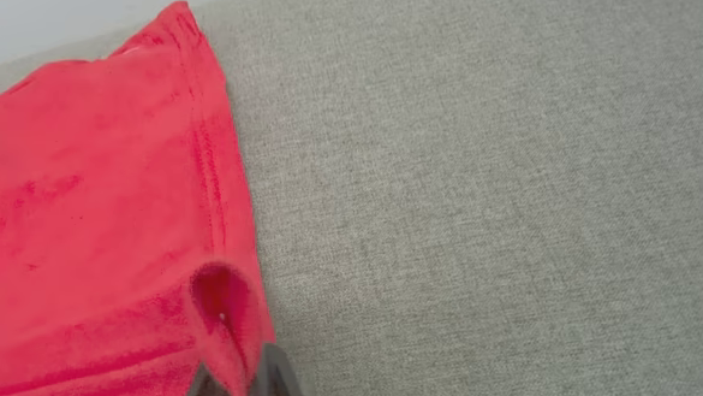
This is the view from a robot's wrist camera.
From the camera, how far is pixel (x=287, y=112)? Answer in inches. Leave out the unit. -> 10.8
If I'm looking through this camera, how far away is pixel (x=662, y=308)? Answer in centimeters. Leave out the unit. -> 20.3
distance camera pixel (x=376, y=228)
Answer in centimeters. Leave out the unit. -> 22.7
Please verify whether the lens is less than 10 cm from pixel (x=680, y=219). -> no
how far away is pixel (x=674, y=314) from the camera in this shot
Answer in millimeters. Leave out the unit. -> 201
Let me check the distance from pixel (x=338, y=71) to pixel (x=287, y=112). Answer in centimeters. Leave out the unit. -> 3.4
